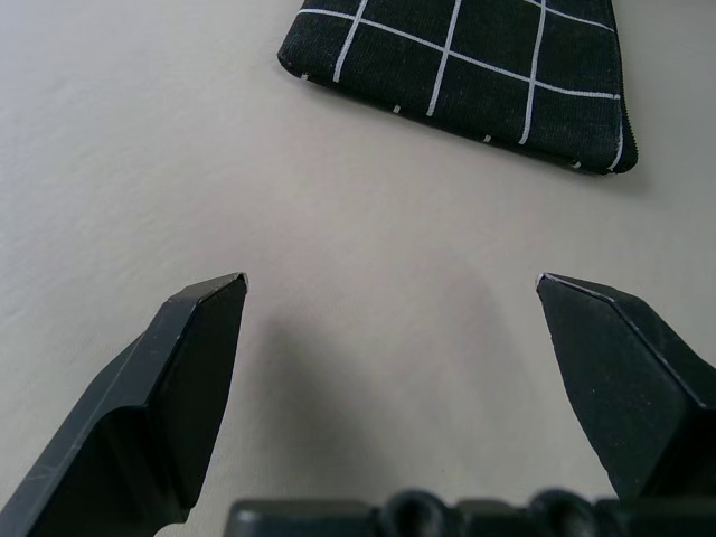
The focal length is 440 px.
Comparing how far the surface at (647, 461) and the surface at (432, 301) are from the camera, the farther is the surface at (432, 301).
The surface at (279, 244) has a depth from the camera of 0.131 metres.
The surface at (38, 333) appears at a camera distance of 0.108 metres.
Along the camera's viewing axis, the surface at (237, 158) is 0.140 metres out.
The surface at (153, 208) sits 0.127 metres from the camera.
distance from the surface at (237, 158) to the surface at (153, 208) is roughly 0.030 metres
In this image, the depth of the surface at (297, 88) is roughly 0.156 metres.
